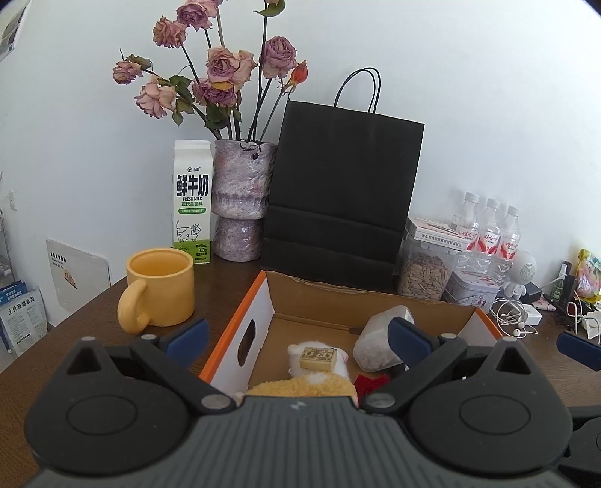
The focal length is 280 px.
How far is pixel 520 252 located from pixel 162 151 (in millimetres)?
921

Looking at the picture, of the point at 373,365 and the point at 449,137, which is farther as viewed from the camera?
the point at 449,137

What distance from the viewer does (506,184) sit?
513 mm

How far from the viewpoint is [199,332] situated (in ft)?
0.39

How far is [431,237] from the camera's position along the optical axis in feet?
1.37

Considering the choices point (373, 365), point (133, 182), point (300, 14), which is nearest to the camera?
point (373, 365)

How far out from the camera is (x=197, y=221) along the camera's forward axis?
1.611 ft

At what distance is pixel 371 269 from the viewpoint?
1.682 feet

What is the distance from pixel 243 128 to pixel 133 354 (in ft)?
1.84

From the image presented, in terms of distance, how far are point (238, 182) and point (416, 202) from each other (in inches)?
14.79

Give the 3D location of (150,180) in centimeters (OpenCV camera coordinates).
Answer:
(-39.1, -18.5, 65.2)

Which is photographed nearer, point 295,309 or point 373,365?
point 373,365

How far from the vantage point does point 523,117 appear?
0.45 m

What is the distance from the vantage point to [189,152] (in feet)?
1.49

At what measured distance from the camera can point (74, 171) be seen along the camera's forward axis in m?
0.69

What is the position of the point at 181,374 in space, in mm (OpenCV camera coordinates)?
(-33, 35, 69)

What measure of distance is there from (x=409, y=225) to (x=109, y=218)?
0.81 meters

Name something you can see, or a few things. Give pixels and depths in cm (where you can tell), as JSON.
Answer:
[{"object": "open cardboard box", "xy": [259, 300], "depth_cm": 33.9}, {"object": "milk carton", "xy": [192, 203], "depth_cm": 47.4}, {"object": "seed jar", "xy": [425, 278], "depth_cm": 49.5}, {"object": "black paper bag", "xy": [342, 203], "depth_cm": 48.9}, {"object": "clear plastic bottle", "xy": [376, 342]}, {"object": "yellow mug", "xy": [160, 291], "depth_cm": 31.0}]
